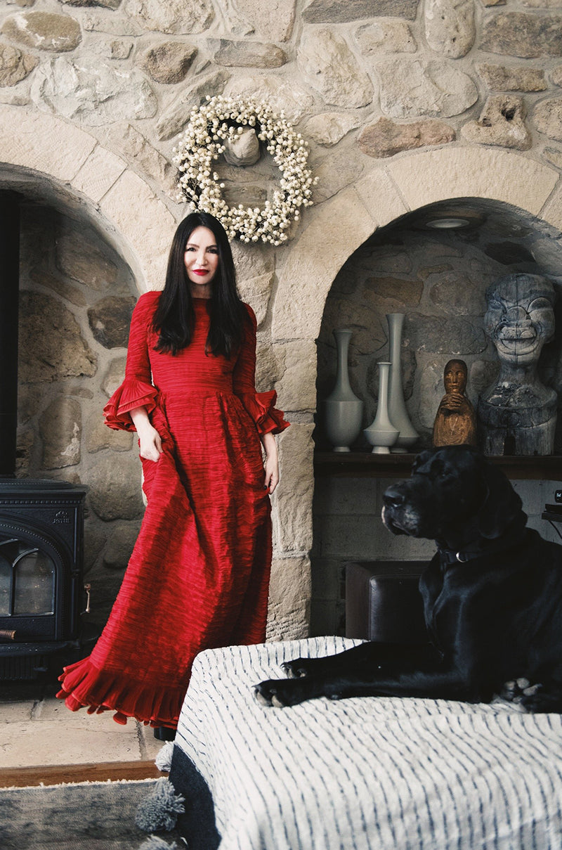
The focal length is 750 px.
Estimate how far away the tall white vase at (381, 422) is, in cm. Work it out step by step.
Edge pixels: (382, 362), (381, 454)
Physical span ≈ 35.5 cm
Span in pixels = √((382 - 381)² + (454 - 362)²) = 92 px
Depth = focal length · physical span / span in pixels = 750 · 35.5 / 92 = 289.4 cm
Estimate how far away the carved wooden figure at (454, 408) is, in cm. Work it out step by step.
Edge pixels: (454, 359), (454, 445)
Physical span ≈ 33.1 cm
Span in pixels = 445 - 359 = 86 px
Depth = focal length · physical span / span in pixels = 750 · 33.1 / 86 = 288.7 cm
